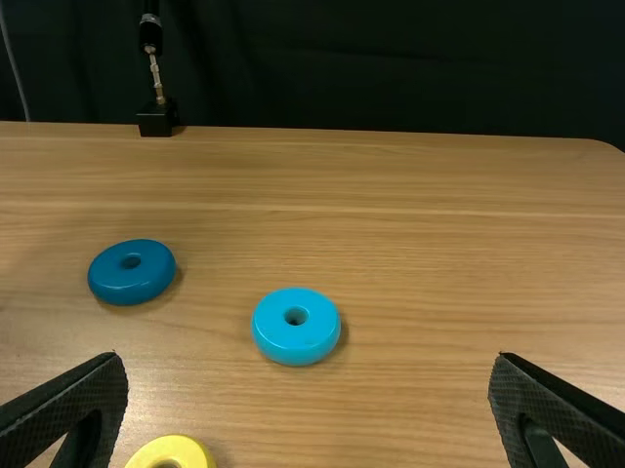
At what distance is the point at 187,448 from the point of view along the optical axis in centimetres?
19.4

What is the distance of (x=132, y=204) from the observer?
41.6cm

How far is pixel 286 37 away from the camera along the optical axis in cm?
62.8

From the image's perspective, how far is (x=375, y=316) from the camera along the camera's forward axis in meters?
0.295

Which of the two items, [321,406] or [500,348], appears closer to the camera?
[321,406]

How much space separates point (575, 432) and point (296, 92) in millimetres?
679

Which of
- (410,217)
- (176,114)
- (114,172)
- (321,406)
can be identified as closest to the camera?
(321,406)

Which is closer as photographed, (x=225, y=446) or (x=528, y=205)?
(x=225, y=446)

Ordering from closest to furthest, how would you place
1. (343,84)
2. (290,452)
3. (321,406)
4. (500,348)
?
(290,452), (321,406), (500,348), (343,84)

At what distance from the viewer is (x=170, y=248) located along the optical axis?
0.357 meters

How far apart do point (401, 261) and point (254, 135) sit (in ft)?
1.093

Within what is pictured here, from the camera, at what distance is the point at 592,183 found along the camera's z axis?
1.568ft

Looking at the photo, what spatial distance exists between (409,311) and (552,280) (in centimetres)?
14.1

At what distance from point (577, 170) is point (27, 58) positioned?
3.010 feet

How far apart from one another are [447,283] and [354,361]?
11.9cm

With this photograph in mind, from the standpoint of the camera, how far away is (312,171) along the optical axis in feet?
1.602

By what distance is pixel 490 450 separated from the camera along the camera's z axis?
8.51 inches

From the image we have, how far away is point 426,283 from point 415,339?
64 mm

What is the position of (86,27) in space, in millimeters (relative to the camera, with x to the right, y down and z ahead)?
(-375, -356, 639)

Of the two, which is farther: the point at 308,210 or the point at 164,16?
the point at 164,16

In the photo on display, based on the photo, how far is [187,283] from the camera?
32.0 cm

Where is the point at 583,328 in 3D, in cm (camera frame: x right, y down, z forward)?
(21.4, 7.2, 29.0)

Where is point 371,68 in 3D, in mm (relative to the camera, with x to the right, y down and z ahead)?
(110, -283, 639)
